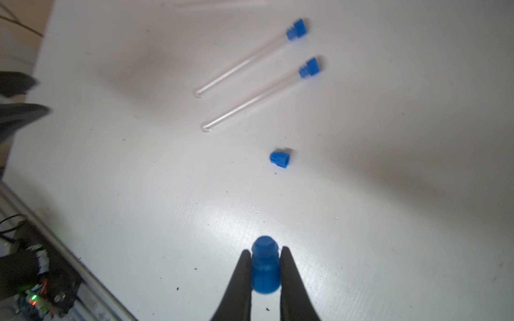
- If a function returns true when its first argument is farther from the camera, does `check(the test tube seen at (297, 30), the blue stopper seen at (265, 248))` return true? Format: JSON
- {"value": "yes"}
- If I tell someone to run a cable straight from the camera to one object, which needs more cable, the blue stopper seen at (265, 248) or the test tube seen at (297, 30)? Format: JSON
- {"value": "the test tube"}
